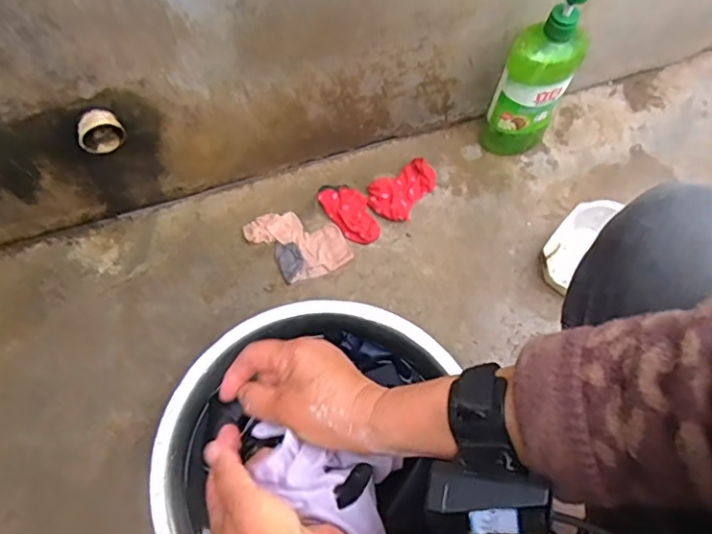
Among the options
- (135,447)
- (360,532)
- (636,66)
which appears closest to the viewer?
(360,532)

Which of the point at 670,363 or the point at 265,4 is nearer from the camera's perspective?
the point at 670,363

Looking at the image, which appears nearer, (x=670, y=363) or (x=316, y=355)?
(x=670, y=363)

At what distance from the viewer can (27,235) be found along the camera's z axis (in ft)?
2.527

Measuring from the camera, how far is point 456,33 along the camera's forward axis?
0.736 m

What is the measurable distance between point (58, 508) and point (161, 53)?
1.688 feet

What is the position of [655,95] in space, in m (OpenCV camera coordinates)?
(0.460, -0.263, 0.899)

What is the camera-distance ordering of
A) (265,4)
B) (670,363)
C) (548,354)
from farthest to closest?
(265,4)
(548,354)
(670,363)

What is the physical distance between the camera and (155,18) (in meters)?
0.578

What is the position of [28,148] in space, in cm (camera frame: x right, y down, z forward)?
(-36.7, -13.3, 65.7)

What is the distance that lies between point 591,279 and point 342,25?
0.426 m

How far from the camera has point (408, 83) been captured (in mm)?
786

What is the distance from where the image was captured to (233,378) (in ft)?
1.419

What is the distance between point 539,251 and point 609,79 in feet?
1.074

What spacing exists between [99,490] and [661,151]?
0.875 metres

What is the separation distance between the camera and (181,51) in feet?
2.035

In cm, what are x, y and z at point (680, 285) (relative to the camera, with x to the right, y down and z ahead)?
(19.5, 1.1, 35.2)

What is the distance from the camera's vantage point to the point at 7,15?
1.721 ft

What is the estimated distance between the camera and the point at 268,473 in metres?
0.378

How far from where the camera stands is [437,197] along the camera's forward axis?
835 mm

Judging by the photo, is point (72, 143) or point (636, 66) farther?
point (636, 66)

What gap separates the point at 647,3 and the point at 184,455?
0.818 metres

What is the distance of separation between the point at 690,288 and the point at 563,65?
45.6 cm
